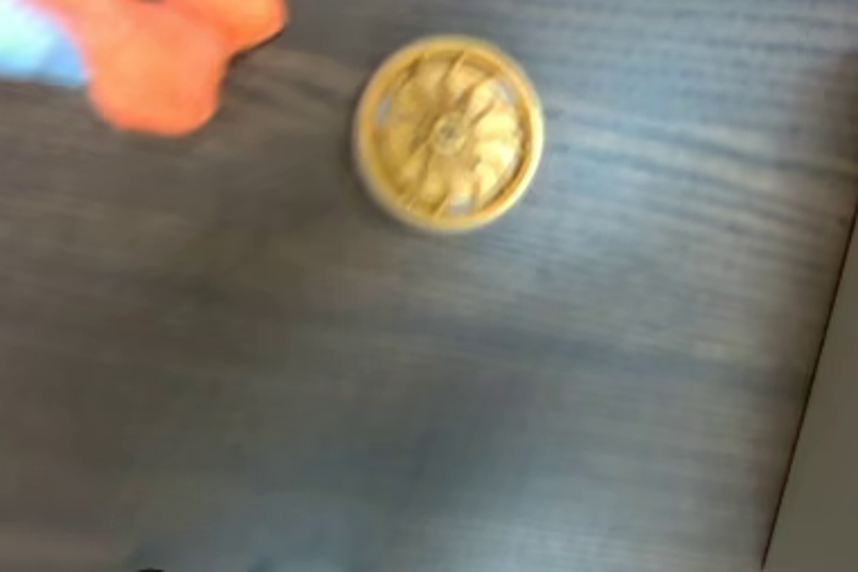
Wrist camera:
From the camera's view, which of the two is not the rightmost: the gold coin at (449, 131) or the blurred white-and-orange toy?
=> The blurred white-and-orange toy
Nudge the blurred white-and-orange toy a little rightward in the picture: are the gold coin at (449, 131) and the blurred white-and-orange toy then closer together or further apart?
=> Closer together
